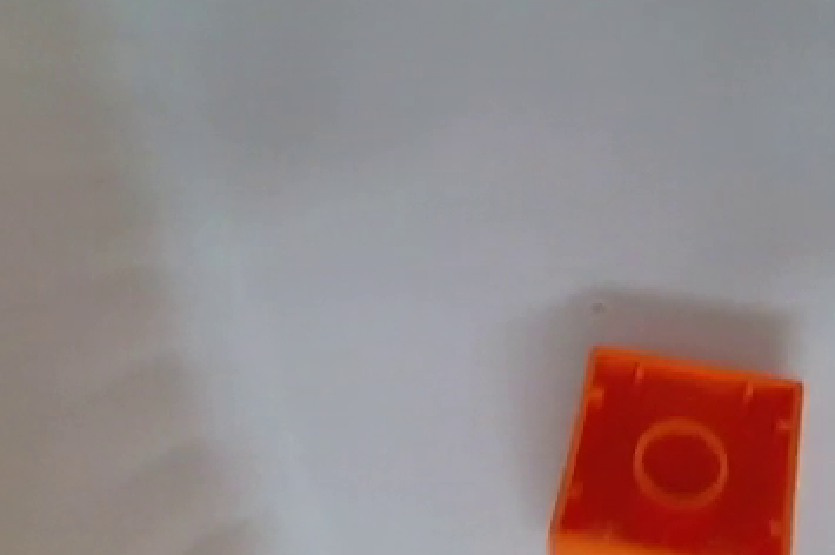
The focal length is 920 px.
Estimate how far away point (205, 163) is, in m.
0.154
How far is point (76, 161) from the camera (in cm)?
13.9
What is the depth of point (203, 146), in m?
0.153
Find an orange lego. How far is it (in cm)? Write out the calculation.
Pixel: (678, 485)
Opposite edges: (566, 474), (790, 515)
Apparent size = √((790 − 566)² + (515 − 474)²) = 228 px
Real size ≈ 3.2 cm
Distance from the camera = focal length × real size ÷ apparent size = 920 × 3.2 ÷ 228 = 12.9 cm
